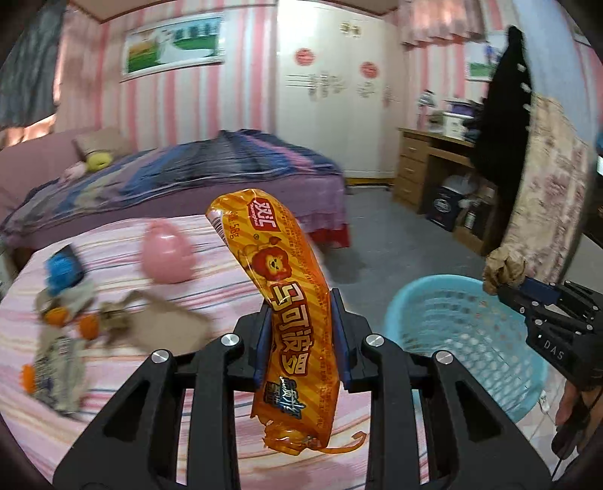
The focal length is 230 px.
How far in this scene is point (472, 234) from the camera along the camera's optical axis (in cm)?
136.3

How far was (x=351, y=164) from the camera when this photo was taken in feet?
8.05

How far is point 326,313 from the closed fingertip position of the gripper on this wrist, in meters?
0.03

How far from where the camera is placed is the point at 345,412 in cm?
15.1

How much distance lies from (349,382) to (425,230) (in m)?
1.81

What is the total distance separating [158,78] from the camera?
1.83 m

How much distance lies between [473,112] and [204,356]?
207.7cm

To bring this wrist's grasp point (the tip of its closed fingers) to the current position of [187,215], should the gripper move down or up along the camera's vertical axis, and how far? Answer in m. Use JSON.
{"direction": "up", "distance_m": 0.132}

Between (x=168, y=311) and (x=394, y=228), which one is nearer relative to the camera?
(x=168, y=311)

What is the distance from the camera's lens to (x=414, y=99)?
2.17m

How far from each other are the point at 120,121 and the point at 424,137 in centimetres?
327.9

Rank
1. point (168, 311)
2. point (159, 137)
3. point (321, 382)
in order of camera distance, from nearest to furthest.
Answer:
point (321, 382), point (168, 311), point (159, 137)

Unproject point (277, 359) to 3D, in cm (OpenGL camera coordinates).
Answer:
(-1.1, -5.5, -9.7)

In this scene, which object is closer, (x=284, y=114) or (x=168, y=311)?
(x=168, y=311)

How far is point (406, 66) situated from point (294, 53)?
1.44 m

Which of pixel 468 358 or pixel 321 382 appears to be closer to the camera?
pixel 321 382

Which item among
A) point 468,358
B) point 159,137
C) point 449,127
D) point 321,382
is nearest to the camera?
point 321,382

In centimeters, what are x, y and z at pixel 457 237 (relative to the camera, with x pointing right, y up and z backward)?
(118.2, 1.7, -148.6)

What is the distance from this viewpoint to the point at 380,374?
60mm

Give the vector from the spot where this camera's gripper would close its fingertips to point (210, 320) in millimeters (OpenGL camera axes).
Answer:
(-101, -55, -103)

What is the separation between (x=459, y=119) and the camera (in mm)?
1456

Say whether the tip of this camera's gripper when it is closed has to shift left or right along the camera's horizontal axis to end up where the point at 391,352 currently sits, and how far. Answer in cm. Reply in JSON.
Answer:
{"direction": "right", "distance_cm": 3.0}

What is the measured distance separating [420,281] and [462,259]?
4.289ft

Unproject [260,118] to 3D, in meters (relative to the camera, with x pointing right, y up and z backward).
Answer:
(-0.495, 1.447, -2.496)

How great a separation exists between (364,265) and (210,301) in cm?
104.2

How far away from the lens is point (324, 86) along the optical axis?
77.35 inches

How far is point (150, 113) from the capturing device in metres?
2.01
